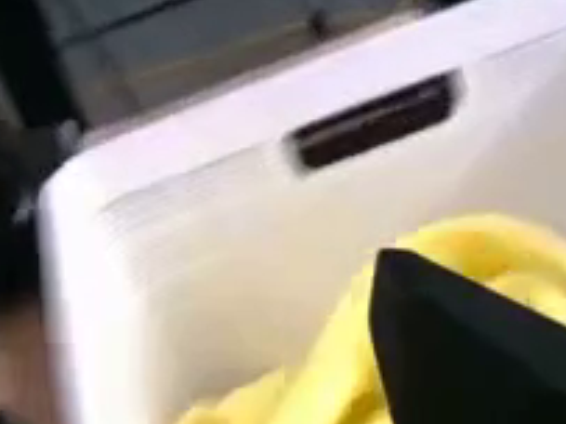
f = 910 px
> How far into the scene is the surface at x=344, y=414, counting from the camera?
The surface at x=344, y=414 sits about 34.1 cm away.
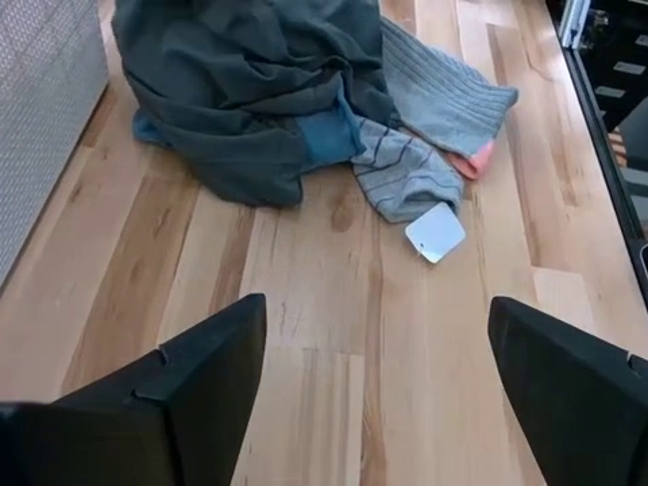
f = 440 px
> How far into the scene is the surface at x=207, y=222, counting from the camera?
The surface at x=207, y=222 sits about 32.3 cm away.
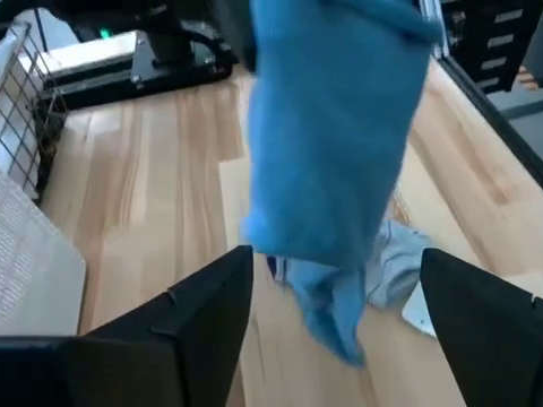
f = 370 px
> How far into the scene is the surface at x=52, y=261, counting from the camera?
The surface at x=52, y=261 sits about 32.9 cm away.
